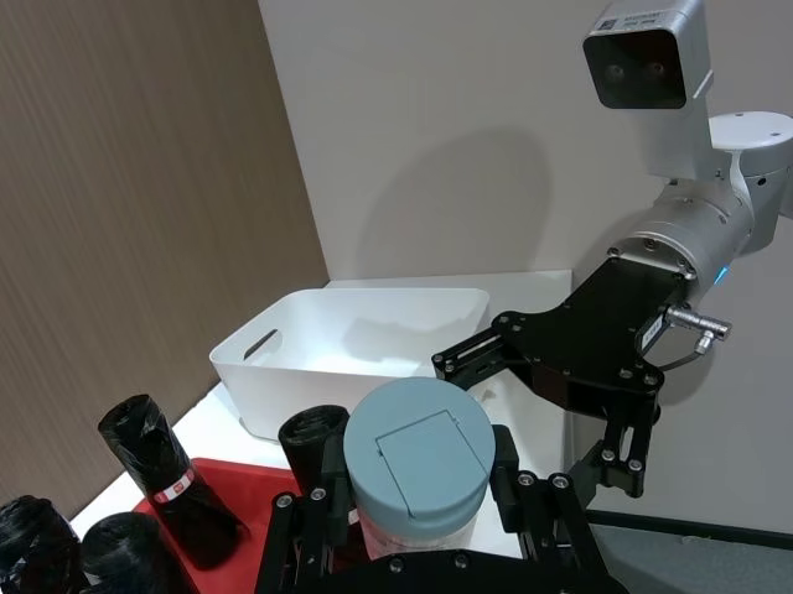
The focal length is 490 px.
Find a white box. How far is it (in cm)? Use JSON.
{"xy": [326, 345], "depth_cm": 72.0}
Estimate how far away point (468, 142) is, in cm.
82.8
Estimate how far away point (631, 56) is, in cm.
20.6
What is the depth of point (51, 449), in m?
0.505
